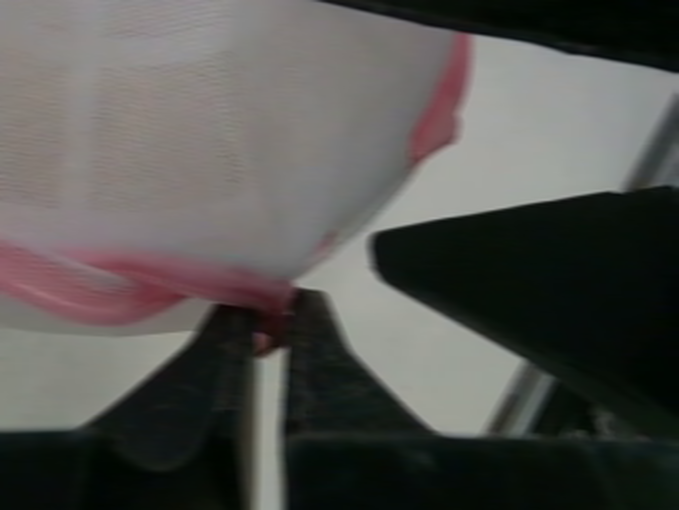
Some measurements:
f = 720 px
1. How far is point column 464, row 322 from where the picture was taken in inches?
It's roughly 6.4 inches from the lens.
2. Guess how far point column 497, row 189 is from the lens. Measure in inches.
The depth is 16.6 inches.
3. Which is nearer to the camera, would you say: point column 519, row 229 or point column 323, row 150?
Point column 323, row 150 is closer to the camera.
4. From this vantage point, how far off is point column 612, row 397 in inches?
Roughly 5.9 inches.
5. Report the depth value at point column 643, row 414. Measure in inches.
That's 5.8 inches.
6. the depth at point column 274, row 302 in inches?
That's 5.0 inches.
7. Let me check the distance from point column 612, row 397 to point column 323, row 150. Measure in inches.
Around 3.2 inches, point to point.
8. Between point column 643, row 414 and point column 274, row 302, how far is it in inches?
Straight line: 3.1 inches.
